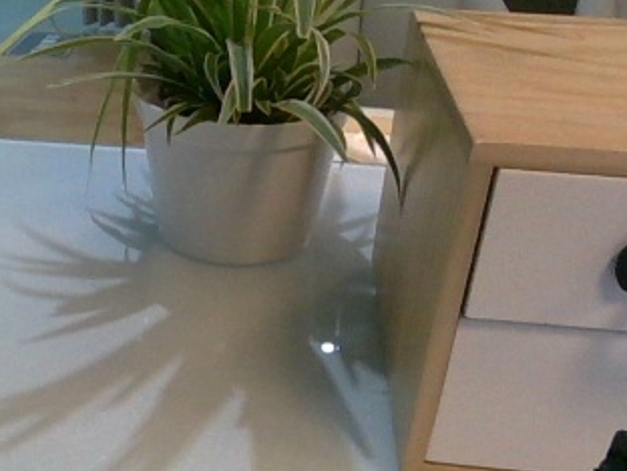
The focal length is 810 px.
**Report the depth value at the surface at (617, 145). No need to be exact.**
0.38 m

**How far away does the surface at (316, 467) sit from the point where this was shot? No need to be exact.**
0.48 m

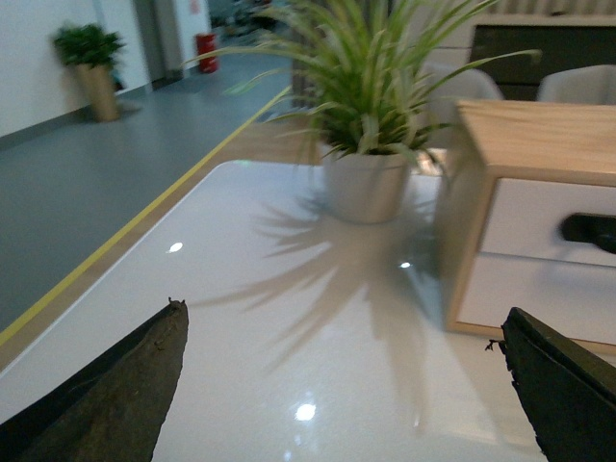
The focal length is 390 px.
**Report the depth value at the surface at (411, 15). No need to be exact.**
0.56 m

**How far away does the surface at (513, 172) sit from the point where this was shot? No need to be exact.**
0.34 m

